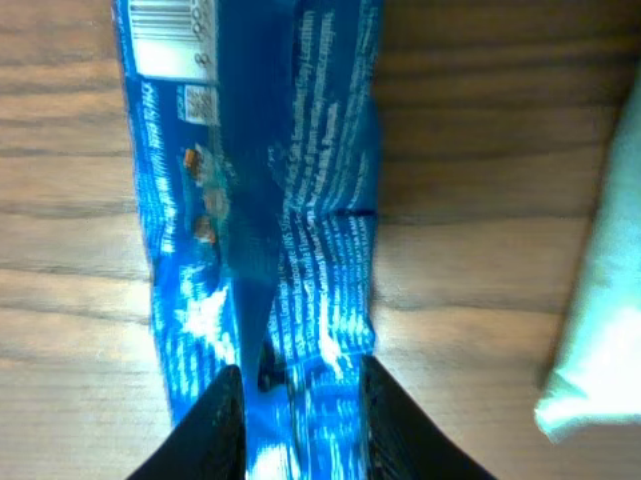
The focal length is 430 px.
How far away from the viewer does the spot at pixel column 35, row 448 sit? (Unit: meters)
0.148 meters

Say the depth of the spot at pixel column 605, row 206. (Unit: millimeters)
109 millimeters

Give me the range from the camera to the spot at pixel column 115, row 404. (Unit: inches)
5.5 inches

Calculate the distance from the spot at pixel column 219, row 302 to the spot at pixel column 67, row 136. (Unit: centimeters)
5.7 centimeters

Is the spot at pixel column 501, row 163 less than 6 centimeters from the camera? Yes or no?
no

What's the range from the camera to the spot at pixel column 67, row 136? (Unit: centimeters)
10.4 centimeters

